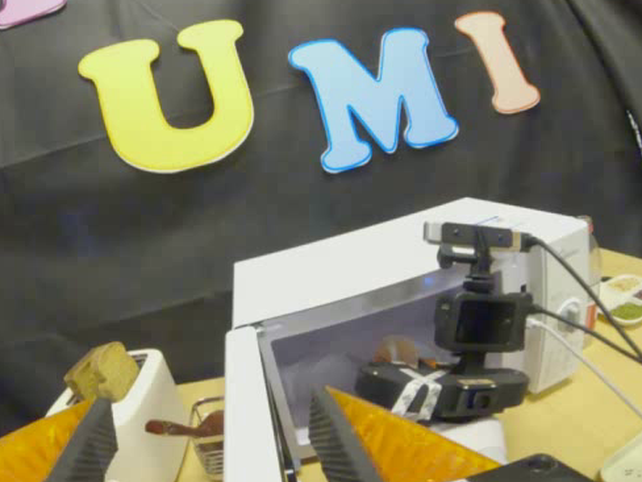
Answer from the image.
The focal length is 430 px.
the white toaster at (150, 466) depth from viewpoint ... 0.42 metres
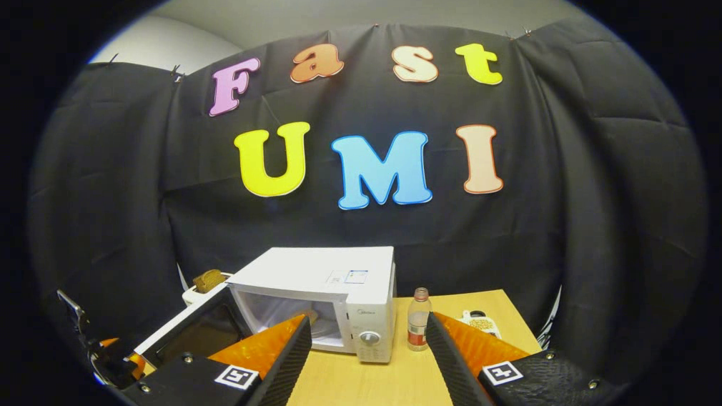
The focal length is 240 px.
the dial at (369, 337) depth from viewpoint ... 0.39 metres
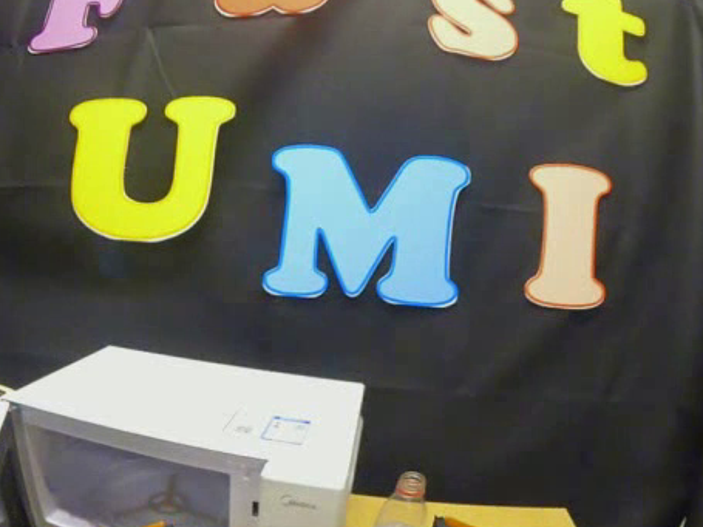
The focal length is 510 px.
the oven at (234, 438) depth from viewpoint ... 0.48 metres
